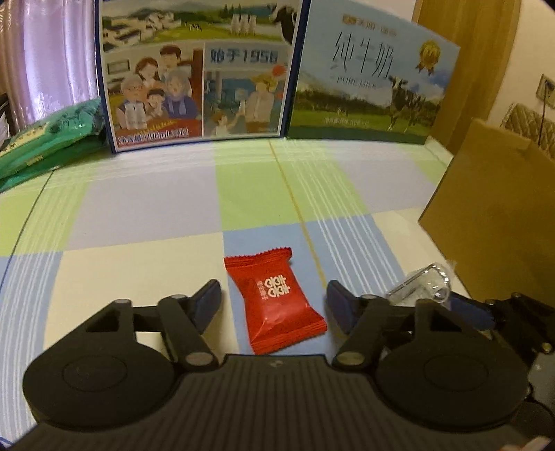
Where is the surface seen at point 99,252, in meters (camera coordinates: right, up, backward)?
(-0.143, -0.025, -0.173)

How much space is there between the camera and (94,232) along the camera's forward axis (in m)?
0.18

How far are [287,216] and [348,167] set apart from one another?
0.402 ft

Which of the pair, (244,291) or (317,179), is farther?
(317,179)

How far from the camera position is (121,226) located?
196 mm

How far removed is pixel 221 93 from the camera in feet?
0.85

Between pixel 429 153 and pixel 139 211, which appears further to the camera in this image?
pixel 429 153

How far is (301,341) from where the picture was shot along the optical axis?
15.3 cm

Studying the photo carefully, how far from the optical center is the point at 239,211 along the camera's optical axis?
0.23 m

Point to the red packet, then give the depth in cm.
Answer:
(274,304), 15.0 cm

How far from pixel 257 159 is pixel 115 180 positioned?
0.16 meters

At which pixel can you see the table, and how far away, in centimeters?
(138, 215), 20.7 centimeters

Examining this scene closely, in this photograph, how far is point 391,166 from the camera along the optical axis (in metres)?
0.32

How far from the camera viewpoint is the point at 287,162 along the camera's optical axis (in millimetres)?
290

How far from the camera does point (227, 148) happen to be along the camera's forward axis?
0.30 m

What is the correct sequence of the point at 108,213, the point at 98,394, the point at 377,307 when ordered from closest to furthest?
1. the point at 98,394
2. the point at 377,307
3. the point at 108,213

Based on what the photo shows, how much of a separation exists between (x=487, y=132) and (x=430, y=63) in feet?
0.71

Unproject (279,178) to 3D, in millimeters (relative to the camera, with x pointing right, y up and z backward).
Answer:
(3, 45, -267)

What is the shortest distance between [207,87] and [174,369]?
27.4 cm
